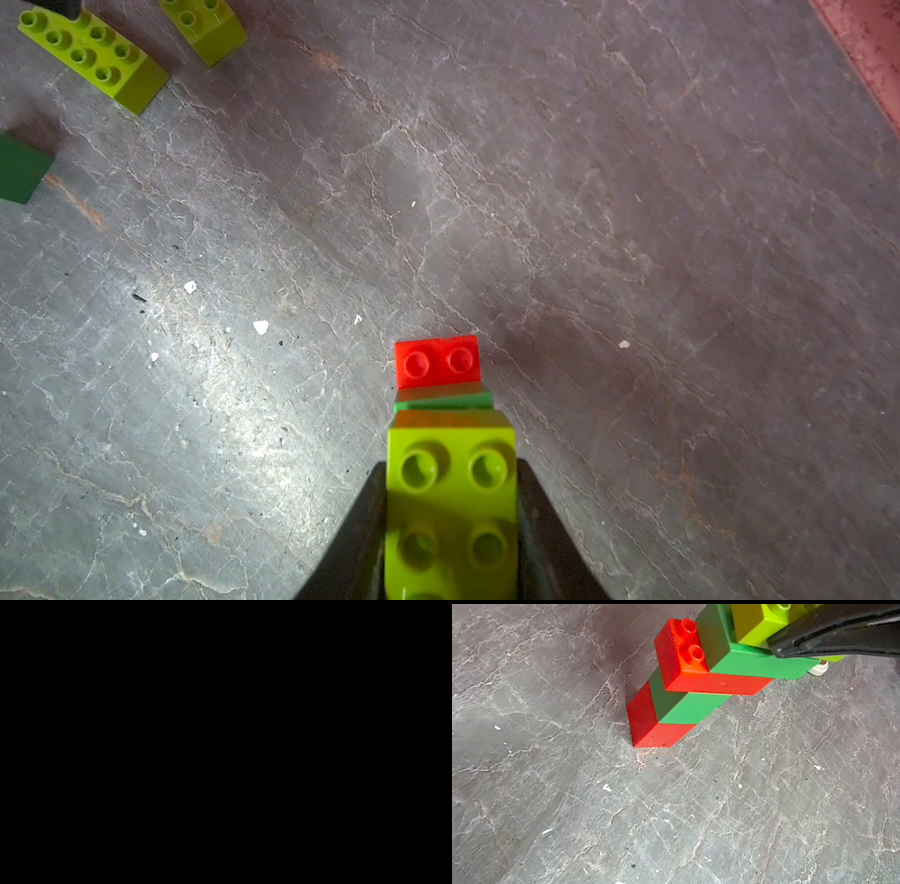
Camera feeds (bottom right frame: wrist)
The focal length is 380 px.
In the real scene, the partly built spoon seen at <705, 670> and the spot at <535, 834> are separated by 131 mm, point to point.
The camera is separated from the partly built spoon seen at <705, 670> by 201 mm.
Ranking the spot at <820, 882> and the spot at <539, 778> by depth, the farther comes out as the spot at <820, 882>.
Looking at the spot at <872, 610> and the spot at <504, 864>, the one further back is the spot at <504, 864>.
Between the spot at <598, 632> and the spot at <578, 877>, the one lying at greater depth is the spot at <598, 632>.
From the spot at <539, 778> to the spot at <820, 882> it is 226 mm.
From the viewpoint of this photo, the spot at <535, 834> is 216 mm away.
